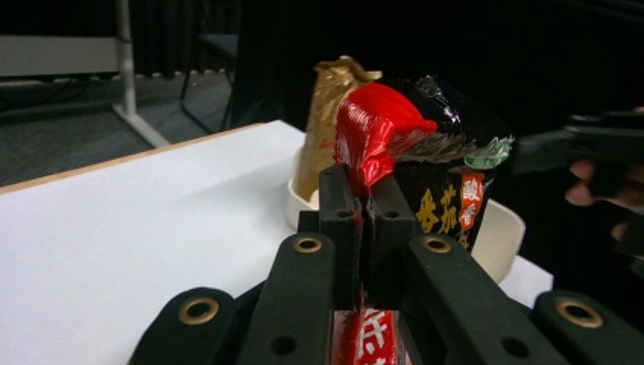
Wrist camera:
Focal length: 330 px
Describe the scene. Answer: A black gripper holds a shiny red packet over a white table. Behind it, a white container holds a gold packet and a black packet with yellow and red markings. The background is dark, with a grey floor and some furniture at the left.
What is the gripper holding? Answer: The gripper is holding a shiny red packet between its jaws.
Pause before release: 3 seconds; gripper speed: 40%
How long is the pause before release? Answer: 3 seconds
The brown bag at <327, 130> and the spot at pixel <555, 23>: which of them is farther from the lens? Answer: spot at pixel <555, 23>
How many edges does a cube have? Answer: 12 edges
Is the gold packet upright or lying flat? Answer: Upright
